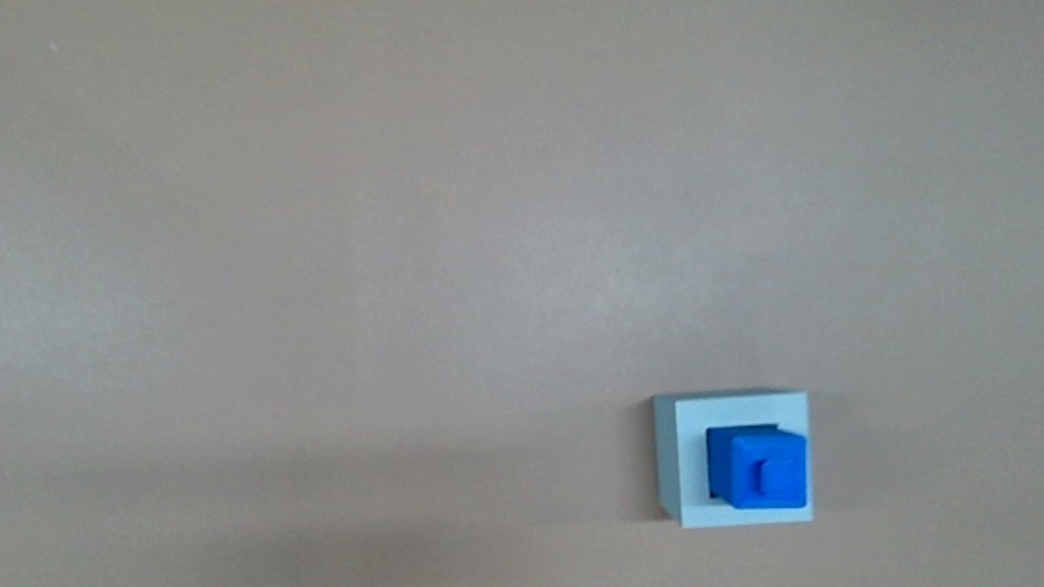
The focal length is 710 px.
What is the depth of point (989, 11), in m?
0.545
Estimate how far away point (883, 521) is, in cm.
56.6
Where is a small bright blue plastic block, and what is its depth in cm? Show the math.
Location: (755, 459)
Edge pixels: (709, 466), (806, 466)
Size in the image = 806 - 709 = 97 px
Real size ≈ 6.3 cm
Depth = focal length × real size / size in the image = 710 × 6.3 / 97 = 46.1 cm
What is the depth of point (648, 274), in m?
0.568
